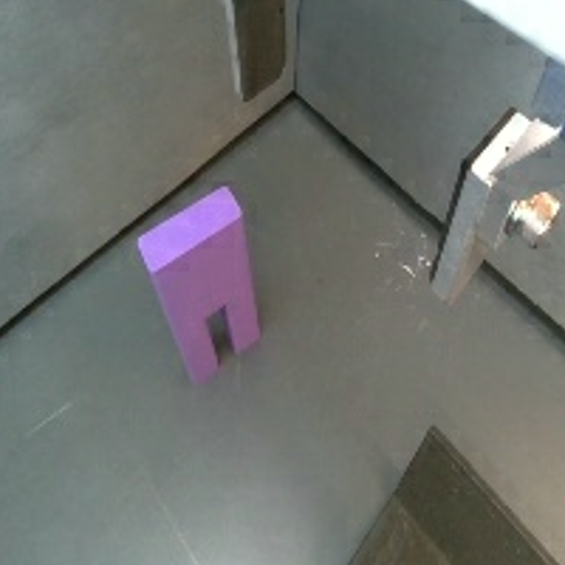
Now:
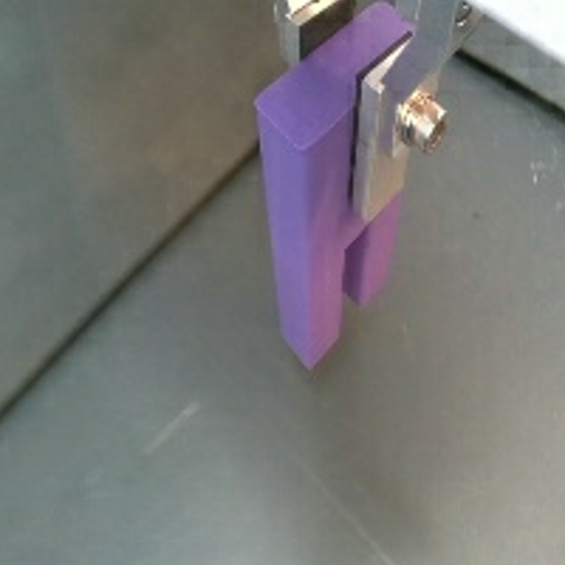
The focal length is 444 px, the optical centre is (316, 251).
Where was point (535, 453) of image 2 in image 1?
[313, 475]
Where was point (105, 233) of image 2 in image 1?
[22, 264]
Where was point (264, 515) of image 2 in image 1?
[102, 491]
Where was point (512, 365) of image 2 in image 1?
[314, 405]
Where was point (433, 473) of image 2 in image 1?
[232, 478]
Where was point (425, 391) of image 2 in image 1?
[242, 416]
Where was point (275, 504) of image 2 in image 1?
[112, 484]
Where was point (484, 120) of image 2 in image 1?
[349, 199]
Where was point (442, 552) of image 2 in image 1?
[223, 537]
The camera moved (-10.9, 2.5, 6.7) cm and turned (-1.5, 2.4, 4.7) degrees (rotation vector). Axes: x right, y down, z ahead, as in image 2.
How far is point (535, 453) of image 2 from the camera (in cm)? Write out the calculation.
Same point in image 1: (313, 475)
Lens distortion: small, but non-square pixels can throw off triangulation
Estimated depth ~ 20.9 cm
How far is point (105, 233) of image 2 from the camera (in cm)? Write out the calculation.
Same point in image 1: (22, 264)
Lens distortion: small
Corrected for the turn = (22, 264) rotated by (1.5, -2.4, -4.7) degrees = (-3, 278)
Shift in x = -3 - 105 = -108 px
Pixels from centre = -3 - 316 = -319 px
Depth = (focal length * move right - pixels from centre * move ahead) / shift = (444 * (-10.9) - (-319) * 6.7) / (-108) = (-4839.6 - (-2137.3)) / (-108) = -2702.3 / (-108) = 25.0 cm
